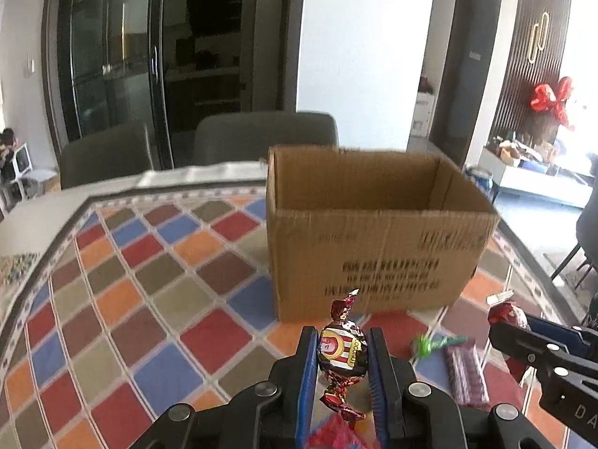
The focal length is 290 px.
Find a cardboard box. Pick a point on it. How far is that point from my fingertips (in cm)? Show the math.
Where the fingertips would meet: pixel (341, 337), depth ≈ 13.1 cm
Cardboard box: pixel (395, 226), depth ≈ 24.6 cm
Forward = object depth - fingertip depth = 24.6 - 13.1 = 11.5 cm
Right of the fingertips ≈ 4.7 cm
Down from the fingertips ≈ -6.6 cm
Distance = sqrt(forward^2 + right^2 + down^2) = sqrt(11.5^2 + 4.7^2 + (-6.6)^2) = 14.1 cm
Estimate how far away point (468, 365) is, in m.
0.290
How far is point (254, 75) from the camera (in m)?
1.259
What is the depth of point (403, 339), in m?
0.322
